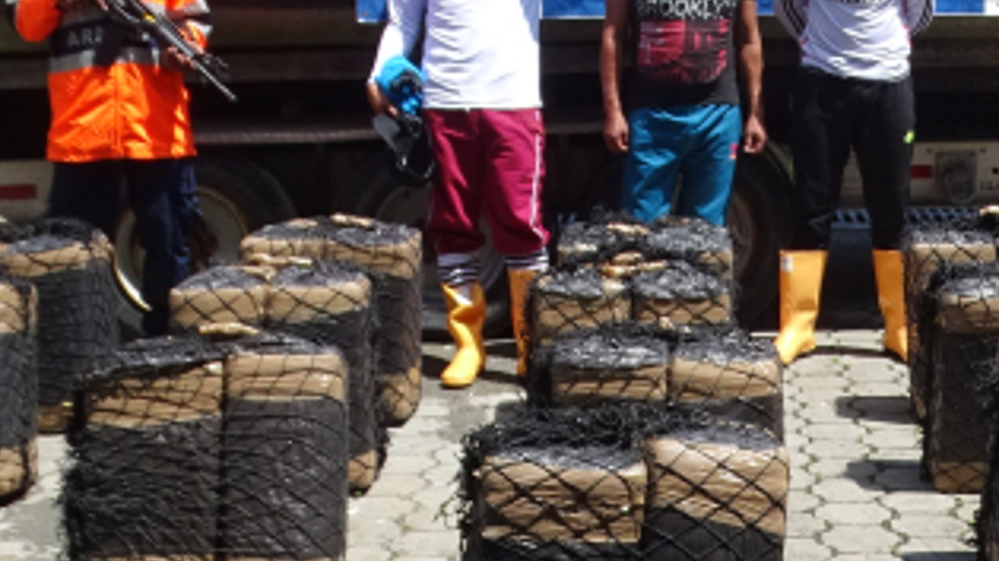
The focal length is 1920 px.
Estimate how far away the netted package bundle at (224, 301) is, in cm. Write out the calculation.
Edges: (169, 301), (265, 301)
Actual span ≈ 24.4 cm
Span in pixels = 265 - 169 = 96 px
Distance from the camera = focal length · actual span / span in pixels = 1920 · 24.4 / 96 = 488.0 cm
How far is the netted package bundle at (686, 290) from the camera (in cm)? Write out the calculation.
Edges: (629, 294), (731, 293)
Actual span ≈ 26.7 cm
Span in pixels = √((731 - 629)² + (294 - 293)²) = 102 px
Distance from the camera = focal length · actual span / span in pixels = 1920 · 26.7 / 102 = 502.6 cm
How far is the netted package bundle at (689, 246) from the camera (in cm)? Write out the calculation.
Edges: (647, 233), (732, 250)
Actual span ≈ 25.1 cm
Span in pixels = √((732 - 647)² + (250 - 233)²) = 87 px
Distance from the camera = focal length · actual span / span in pixels = 1920 · 25.1 / 87 = 553.9 cm
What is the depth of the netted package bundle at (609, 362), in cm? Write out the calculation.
Edges: (531, 373), (671, 365)
Actual span ≈ 31.8 cm
Span in pixels = √((671 - 531)² + (373 - 365)²) = 140 px
Distance from the camera = focal length · actual span / span in pixels = 1920 · 31.8 / 140 = 436.1 cm
